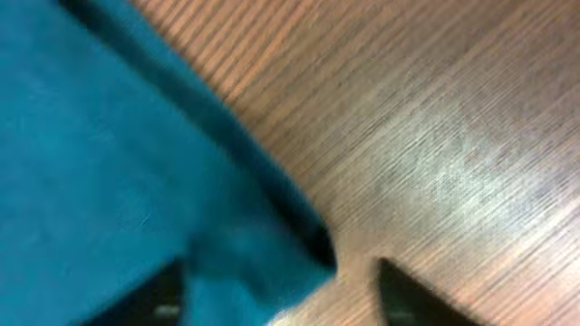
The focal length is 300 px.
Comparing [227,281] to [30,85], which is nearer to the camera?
[30,85]

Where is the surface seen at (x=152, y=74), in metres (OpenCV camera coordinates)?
(-0.041, -0.027, 0.090)

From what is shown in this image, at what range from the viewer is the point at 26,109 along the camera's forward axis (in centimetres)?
8.9

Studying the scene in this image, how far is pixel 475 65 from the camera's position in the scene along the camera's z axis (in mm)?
100

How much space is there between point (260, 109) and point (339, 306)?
0.275 feet

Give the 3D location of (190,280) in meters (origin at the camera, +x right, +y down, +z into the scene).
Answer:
(-0.035, 0.043, 0.108)

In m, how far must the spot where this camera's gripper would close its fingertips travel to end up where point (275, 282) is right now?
0.02

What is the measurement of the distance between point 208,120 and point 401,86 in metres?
0.07

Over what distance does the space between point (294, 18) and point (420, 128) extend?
56 millimetres

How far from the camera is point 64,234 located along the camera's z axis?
99 millimetres

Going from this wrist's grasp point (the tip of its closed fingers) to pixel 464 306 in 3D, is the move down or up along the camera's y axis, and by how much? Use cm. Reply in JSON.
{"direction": "down", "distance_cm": 2.7}

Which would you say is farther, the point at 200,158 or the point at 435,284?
the point at 435,284

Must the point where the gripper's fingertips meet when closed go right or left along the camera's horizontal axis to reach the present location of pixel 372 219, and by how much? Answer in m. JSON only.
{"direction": "right", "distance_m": 0.032}

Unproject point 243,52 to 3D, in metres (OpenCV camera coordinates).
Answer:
(-0.014, -0.034, 0.092)

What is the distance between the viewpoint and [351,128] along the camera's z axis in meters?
0.10

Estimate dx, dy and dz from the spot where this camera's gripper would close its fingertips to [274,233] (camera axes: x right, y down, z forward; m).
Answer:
(-0.005, -0.009, 0.012)

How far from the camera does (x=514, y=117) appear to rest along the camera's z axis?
106mm

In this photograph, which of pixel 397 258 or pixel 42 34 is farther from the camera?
pixel 397 258

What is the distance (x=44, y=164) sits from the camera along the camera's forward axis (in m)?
0.09

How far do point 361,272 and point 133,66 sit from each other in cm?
10.8

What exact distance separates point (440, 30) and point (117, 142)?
0.365 ft

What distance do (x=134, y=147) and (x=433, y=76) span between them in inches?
4.01

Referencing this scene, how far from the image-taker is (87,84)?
0.09 meters

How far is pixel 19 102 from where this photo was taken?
0.09 metres

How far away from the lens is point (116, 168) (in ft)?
0.31
